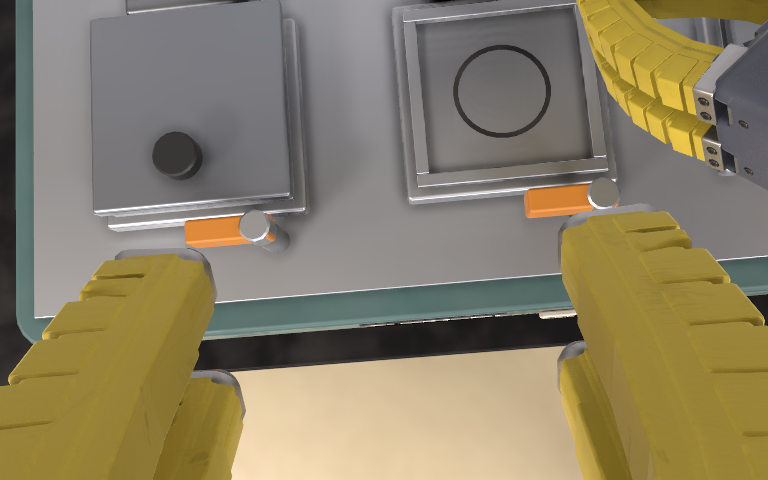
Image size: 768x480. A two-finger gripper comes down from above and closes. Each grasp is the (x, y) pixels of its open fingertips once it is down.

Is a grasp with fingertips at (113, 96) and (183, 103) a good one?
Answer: No

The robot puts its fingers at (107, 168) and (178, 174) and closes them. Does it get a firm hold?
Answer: No

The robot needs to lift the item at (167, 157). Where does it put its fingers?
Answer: [[161, 194], [210, 129]]

